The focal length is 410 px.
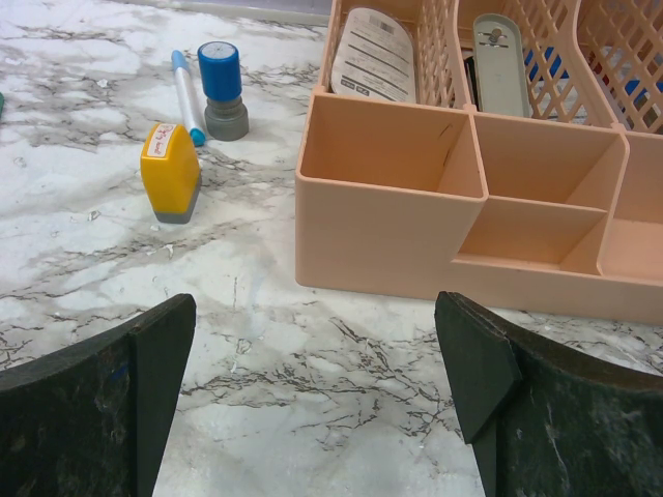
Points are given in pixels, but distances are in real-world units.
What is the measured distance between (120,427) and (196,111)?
28.5 cm

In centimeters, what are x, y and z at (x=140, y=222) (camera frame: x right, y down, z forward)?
(-12.4, -1.8, 26.1)

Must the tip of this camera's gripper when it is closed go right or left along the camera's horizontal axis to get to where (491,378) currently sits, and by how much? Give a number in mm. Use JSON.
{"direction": "right", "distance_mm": 46}

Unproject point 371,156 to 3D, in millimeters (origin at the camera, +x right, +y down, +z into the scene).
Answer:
(22, -54, 234)

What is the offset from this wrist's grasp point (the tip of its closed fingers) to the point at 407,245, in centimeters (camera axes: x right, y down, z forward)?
(4.4, -2.0, 5.5)

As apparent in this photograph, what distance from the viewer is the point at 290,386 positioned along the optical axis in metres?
0.208

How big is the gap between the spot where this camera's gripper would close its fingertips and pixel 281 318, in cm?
8.7

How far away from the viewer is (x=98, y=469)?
0.282 feet

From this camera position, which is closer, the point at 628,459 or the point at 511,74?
the point at 628,459

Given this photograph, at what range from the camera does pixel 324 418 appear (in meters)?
0.200

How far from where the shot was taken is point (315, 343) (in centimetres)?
22.3

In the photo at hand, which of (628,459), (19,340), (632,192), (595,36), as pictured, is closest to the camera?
(628,459)

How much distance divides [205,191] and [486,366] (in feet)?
0.757

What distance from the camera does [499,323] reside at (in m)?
0.108

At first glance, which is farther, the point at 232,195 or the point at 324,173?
the point at 232,195

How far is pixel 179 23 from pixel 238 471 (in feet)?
1.383

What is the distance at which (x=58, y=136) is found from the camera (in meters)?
0.301

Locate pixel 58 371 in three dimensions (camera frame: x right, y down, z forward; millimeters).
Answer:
(-53, 23, 78)

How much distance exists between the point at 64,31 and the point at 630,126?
1.667 ft

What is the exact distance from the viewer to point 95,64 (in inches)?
14.15

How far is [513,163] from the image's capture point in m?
0.229

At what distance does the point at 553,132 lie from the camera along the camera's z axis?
0.692ft

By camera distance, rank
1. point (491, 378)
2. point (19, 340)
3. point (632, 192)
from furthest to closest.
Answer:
point (632, 192) > point (19, 340) > point (491, 378)

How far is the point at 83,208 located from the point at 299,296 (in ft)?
0.509

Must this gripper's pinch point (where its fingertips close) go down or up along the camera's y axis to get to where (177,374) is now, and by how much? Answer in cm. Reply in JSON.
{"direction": "down", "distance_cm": 2.2}

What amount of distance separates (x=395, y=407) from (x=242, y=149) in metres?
0.212

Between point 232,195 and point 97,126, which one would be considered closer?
point 232,195
